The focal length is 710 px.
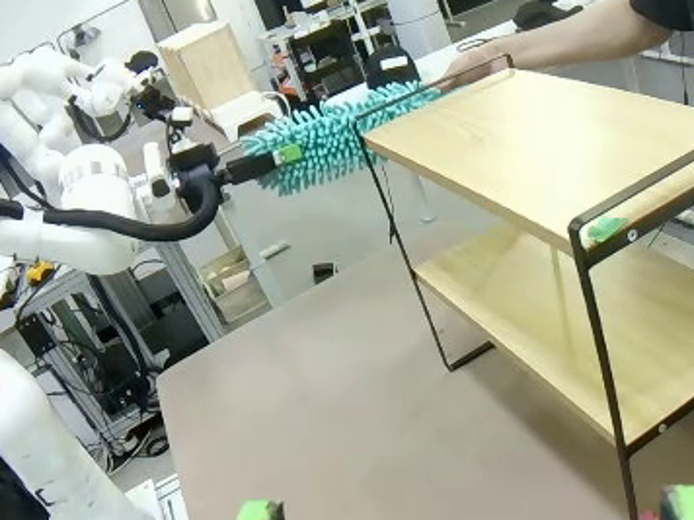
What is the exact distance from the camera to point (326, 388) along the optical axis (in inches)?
40.79

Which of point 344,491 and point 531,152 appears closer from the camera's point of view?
point 531,152

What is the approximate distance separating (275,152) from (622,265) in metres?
0.453

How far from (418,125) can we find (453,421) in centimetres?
36.4

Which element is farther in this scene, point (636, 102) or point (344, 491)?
point (344, 491)

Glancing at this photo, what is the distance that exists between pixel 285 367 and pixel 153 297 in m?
1.855

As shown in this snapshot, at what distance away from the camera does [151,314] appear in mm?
2783

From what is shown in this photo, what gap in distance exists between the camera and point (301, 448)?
3.088ft

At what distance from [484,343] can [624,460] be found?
44.7 cm

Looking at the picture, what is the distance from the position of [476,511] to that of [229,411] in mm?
504

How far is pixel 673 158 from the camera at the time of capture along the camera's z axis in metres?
0.481

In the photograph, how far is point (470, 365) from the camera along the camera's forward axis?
3.052 feet

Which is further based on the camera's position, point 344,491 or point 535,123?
point 344,491

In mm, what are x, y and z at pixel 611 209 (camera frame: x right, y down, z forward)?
(173, -35, 446)

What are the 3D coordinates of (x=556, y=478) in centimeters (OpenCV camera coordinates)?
(21.9, 23.1, 70.5)

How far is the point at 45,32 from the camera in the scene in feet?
15.531

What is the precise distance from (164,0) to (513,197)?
16.421 feet

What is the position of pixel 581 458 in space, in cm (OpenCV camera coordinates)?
(24.8, 21.1, 70.8)

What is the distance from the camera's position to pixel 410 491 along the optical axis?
2.583 ft

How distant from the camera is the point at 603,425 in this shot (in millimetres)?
525

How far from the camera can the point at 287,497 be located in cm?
87.0
